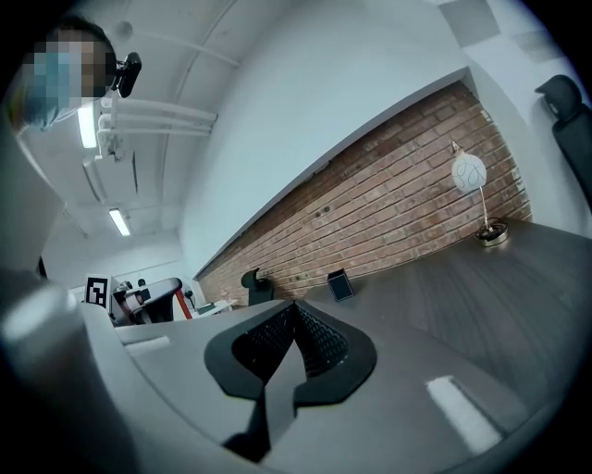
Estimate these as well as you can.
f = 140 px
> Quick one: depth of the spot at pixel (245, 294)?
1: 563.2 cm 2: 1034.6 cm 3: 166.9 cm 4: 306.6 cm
3: 166.9 cm
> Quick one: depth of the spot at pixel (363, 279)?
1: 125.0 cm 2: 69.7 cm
2: 69.7 cm
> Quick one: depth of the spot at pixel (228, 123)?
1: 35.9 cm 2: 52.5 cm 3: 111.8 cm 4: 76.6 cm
3: 111.8 cm
